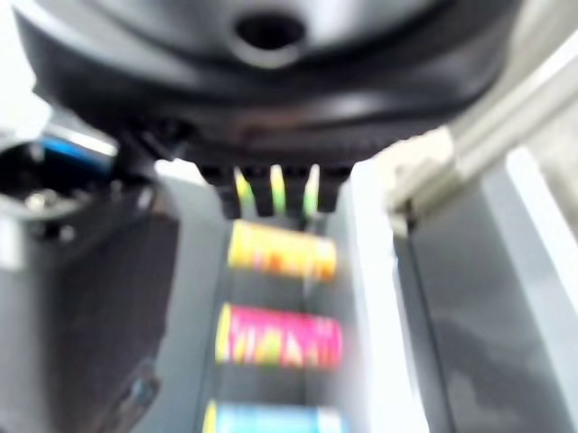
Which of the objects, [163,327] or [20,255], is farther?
[163,327]

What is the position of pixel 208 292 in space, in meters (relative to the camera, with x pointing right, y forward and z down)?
(-0.164, 0.560, 0.136)

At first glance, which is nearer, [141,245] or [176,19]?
[176,19]

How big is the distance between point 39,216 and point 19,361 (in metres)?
0.044

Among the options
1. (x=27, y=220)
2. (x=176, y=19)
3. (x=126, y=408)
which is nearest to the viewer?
(x=176, y=19)

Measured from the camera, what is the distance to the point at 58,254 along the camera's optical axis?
0.067 metres

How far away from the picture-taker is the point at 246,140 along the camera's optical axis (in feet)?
0.206

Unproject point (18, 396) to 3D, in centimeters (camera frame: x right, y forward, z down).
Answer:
(-8.0, 7.9, 5.1)

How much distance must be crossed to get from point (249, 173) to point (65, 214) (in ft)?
0.174

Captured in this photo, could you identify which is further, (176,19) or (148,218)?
(148,218)

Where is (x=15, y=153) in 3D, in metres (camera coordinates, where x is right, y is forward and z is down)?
(-0.088, 0.087, -0.023)

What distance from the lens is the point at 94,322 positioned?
3.12 inches

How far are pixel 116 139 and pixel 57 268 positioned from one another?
0.036 metres

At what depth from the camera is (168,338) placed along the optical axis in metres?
0.501

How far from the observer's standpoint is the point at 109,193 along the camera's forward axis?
7.3 centimetres

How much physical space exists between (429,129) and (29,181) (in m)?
0.119

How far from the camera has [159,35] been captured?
0.046 metres

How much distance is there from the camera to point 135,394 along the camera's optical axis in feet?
0.404

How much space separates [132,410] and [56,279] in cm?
9.2

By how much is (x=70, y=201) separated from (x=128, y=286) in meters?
0.033

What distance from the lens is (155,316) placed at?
109mm

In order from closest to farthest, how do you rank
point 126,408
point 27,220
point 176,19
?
point 176,19 → point 27,220 → point 126,408

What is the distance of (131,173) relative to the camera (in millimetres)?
76
